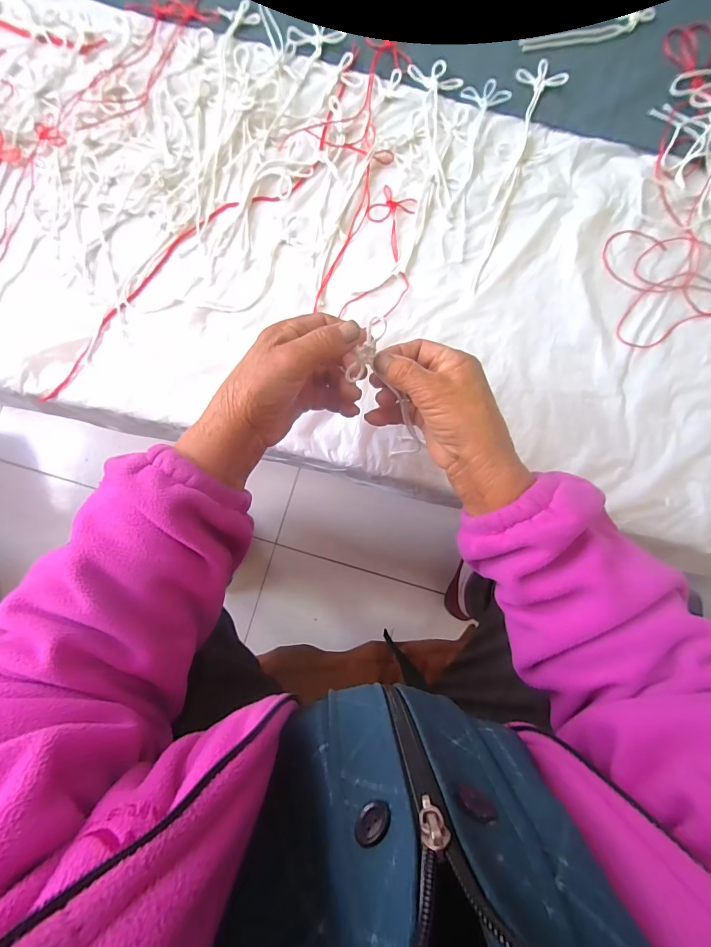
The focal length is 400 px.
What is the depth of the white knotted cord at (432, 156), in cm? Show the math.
Edges: (412, 63), (408, 272)
True size ≈ 22.0 cm
Size in the image = √((412 − 408)² + (272 − 63)²) = 209 px
Distance from the camera = focal length × true size / size in the image = 400 × 22.0 / 209 = 42.1 cm
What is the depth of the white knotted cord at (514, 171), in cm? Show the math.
Edges: (566, 72), (470, 293)
True size ≈ 25.5 cm
Size in the image = √((566 − 470)² + (293 − 72)²) = 241 px
Distance from the camera = focal length × true size / size in the image = 400 × 25.5 / 241 = 42.3 cm
